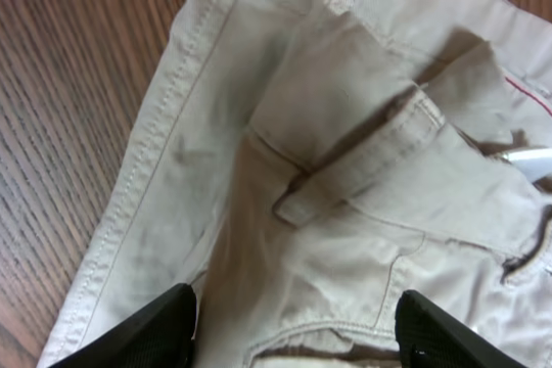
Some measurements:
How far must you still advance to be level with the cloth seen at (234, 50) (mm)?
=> Around 61 millimetres forward.
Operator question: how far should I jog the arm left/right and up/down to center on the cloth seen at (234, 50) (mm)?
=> Approximately 23 millimetres left and 63 millimetres up.
